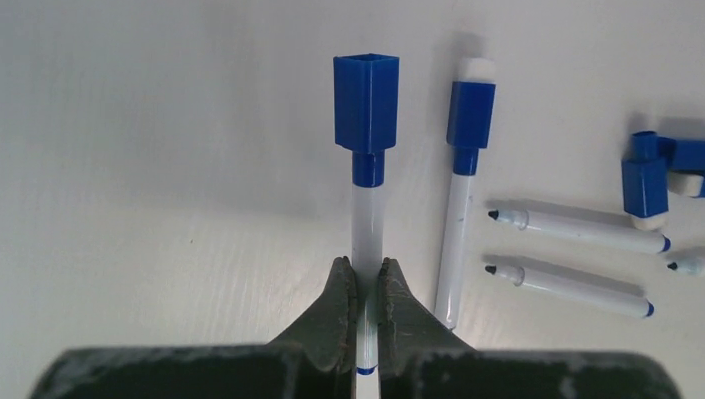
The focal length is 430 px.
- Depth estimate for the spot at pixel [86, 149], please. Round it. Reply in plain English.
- In camera coordinates, the spot at pixel [86, 149] has a depth of 16 cm.
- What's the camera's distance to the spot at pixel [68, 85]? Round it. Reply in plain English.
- The camera depth at the spot at pixel [68, 85] is 15 cm.
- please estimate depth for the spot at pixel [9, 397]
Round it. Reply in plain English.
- Relative to the camera, the spot at pixel [9, 397] sits at a depth of 18 cm.
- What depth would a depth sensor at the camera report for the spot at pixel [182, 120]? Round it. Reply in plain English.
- The range from the camera to the spot at pixel [182, 120] is 16 cm.
